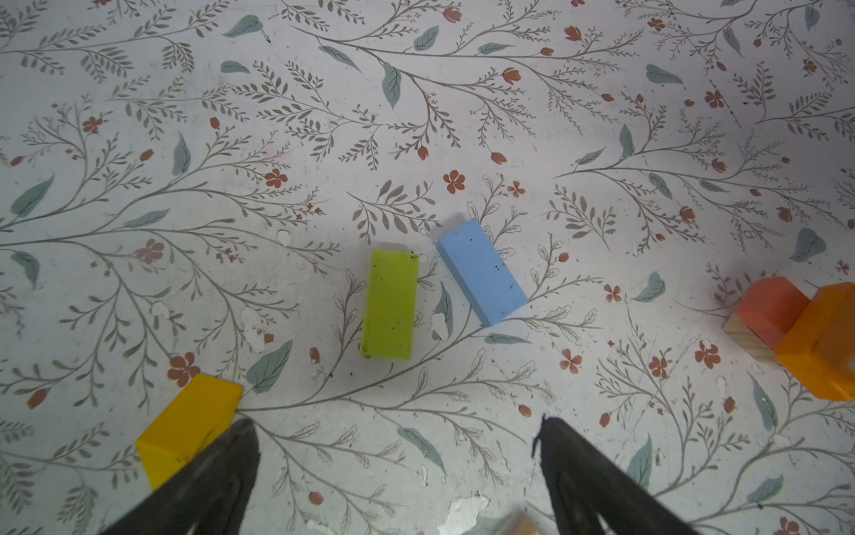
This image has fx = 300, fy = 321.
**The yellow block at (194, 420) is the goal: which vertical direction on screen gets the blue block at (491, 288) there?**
Down

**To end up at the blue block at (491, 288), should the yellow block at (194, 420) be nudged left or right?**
Right

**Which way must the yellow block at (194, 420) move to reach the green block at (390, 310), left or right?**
Right

